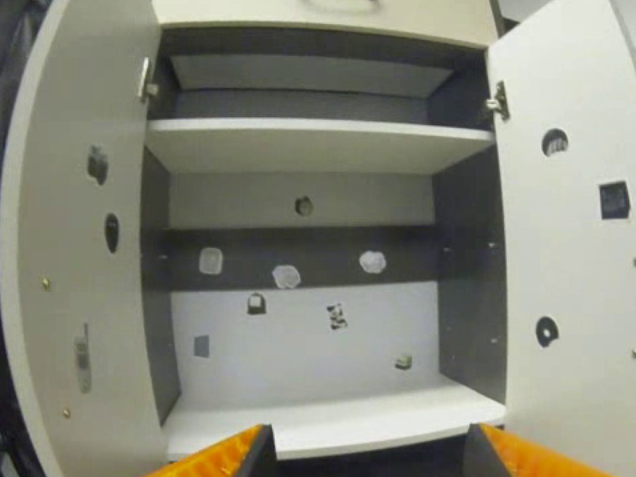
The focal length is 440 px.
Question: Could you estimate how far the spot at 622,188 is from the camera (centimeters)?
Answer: Roughly 31.6 cm from the viewpoint.

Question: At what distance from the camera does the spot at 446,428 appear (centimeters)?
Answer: 49.4 cm, roughly.

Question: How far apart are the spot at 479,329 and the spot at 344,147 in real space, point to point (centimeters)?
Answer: I get 37.5 cm.

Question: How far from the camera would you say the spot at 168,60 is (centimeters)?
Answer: That's 59.2 cm.

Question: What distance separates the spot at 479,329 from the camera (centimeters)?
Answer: Its depth is about 61.0 cm.

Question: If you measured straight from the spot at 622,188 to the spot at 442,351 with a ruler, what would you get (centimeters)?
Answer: Estimated: 52.8 cm.

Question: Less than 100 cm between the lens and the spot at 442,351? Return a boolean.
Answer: true

